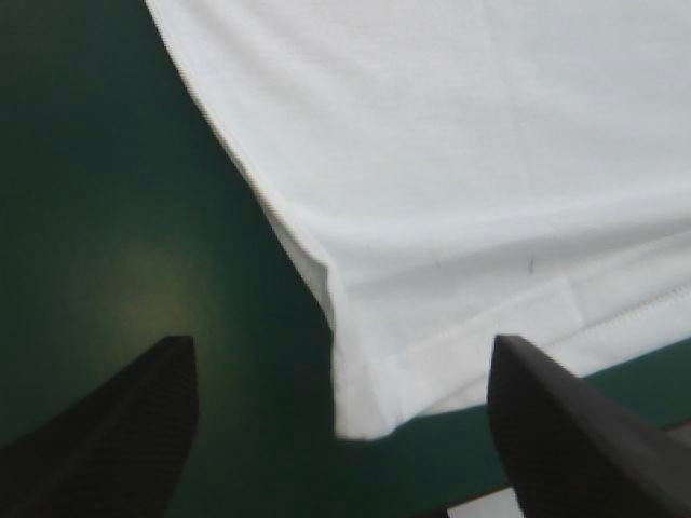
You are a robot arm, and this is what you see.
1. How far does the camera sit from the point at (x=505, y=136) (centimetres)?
about 21.1 centimetres
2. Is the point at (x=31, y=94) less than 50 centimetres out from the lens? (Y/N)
Y
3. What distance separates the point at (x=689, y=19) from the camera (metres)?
about 0.210 metres
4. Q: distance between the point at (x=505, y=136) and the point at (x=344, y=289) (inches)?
about 3.4 inches
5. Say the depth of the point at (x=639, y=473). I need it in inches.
about 2.7 inches
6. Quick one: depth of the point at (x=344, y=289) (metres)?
about 0.205 metres
